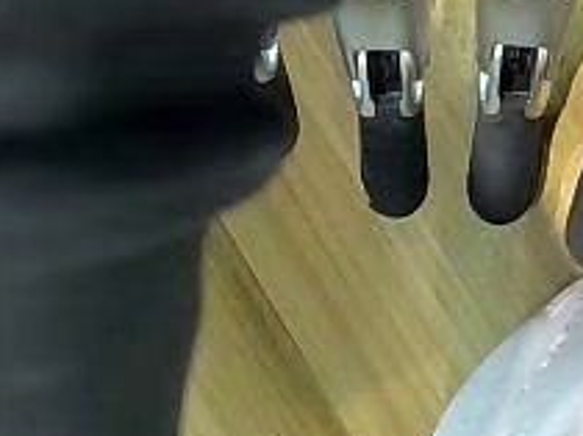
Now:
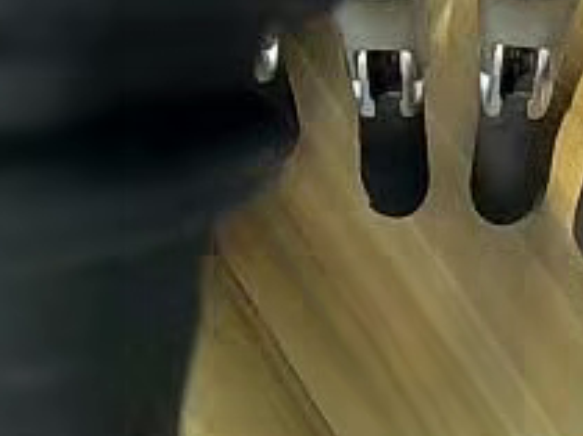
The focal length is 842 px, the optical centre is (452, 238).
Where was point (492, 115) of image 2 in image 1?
on the gripper
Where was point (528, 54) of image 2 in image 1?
on the gripper
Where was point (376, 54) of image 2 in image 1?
on the gripper
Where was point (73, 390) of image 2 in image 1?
on the gripper
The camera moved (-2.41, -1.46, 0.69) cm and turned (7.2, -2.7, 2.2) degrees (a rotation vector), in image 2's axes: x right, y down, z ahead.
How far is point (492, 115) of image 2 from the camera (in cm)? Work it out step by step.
Same point in image 1: it moves with the camera, so can't triangulate
Estimated depth ≈ 14.4 cm
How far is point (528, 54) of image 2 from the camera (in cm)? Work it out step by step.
Same point in image 1: it moves with the camera, so can't triangulate
Estimated depth ≈ 13.2 cm
